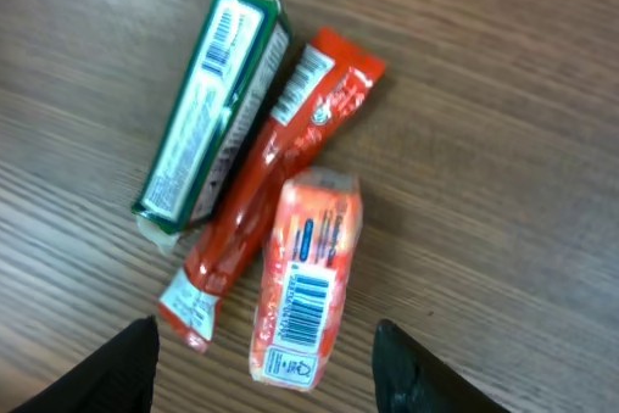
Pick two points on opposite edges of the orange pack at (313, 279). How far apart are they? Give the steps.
Actual size ≈ 2.9 cm
Edges: (264, 269), (346, 286)
Apparent size = √((346 − 264)² + (286 − 269)²) = 84 px
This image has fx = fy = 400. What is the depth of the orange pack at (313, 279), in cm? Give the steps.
Depth = focal length × actual size ÷ apparent size = 400 × 2.9 ÷ 84 = 13.8 cm
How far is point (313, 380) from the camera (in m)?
0.141
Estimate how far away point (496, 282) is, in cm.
17.3
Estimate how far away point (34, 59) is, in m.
0.193
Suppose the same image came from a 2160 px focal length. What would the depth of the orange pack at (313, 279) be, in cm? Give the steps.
Depth = focal length × actual size ÷ apparent size = 2160 × 2.9 ÷ 84 = 74.6 cm
